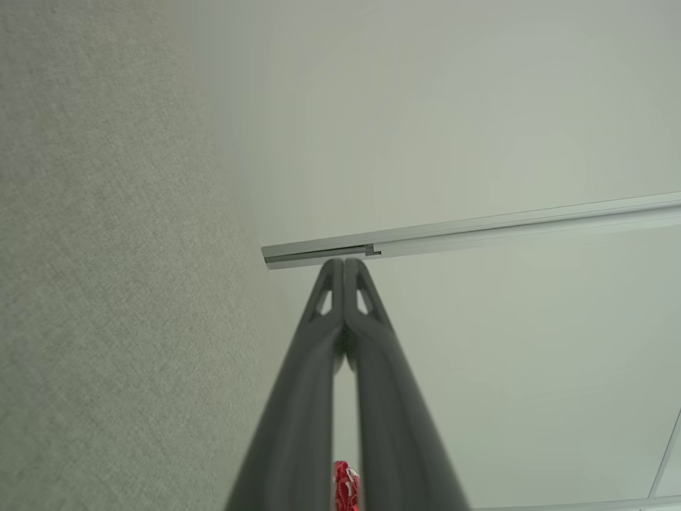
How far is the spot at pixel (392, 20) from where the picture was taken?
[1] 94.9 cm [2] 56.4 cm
[2]
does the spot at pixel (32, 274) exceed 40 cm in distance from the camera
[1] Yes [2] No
[2]
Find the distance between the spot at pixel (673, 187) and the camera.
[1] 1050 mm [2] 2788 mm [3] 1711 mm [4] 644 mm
[4]
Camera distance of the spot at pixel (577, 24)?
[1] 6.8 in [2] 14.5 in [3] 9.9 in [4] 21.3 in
[4]
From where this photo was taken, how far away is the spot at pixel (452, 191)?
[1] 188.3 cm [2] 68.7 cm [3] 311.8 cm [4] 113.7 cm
[2]
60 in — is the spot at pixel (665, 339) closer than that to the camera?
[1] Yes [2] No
[1]
